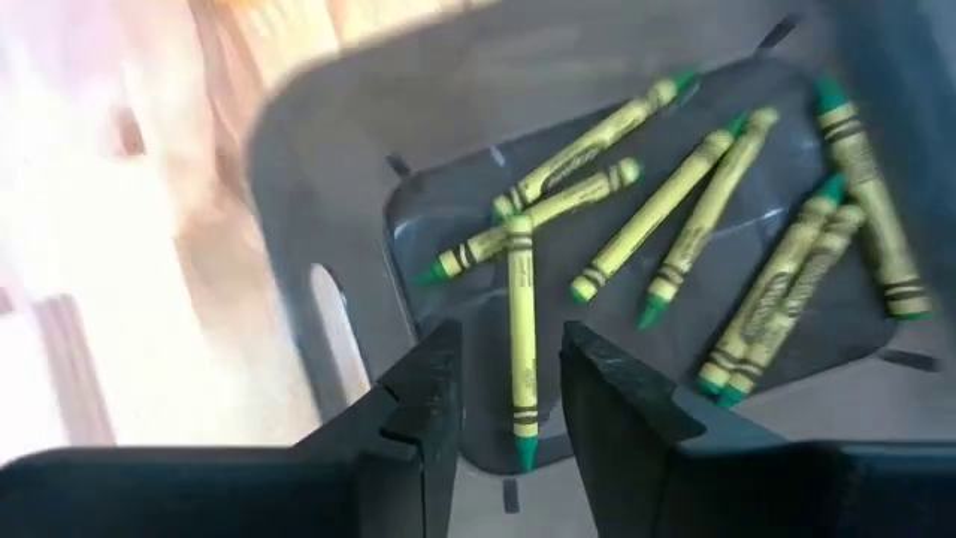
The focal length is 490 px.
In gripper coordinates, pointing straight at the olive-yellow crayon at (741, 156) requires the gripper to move up.
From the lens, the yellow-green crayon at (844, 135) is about 17.7 cm away.
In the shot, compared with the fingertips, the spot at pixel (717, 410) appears lower.
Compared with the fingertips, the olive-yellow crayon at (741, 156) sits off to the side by 8.8 cm right.
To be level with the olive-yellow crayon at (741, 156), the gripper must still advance 8.6 cm.
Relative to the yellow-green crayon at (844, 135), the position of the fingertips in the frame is lower.
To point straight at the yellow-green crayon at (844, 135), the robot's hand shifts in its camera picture up.
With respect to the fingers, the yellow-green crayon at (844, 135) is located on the right.
